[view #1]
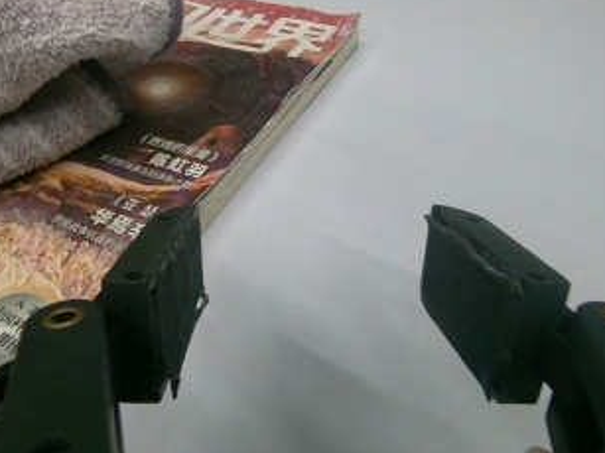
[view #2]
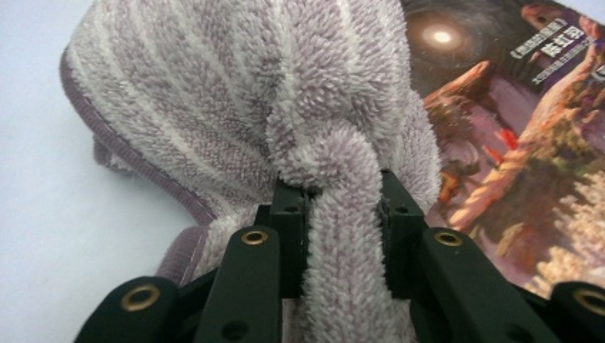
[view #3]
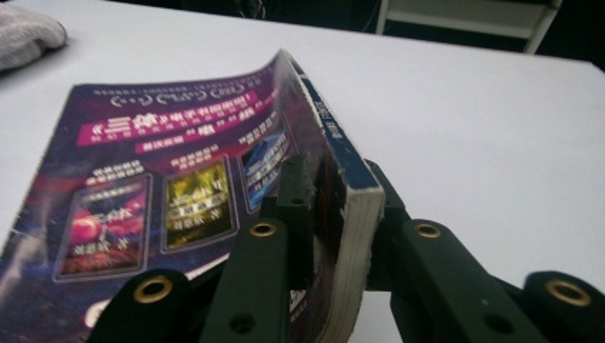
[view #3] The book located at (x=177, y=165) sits 8 inches from the camera.
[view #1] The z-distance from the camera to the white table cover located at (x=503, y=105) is 9 inches.
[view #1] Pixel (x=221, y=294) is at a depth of 5 inches.
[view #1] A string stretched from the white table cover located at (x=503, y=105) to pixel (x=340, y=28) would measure 4 inches.
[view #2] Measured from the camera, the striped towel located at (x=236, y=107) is 3 inches away.
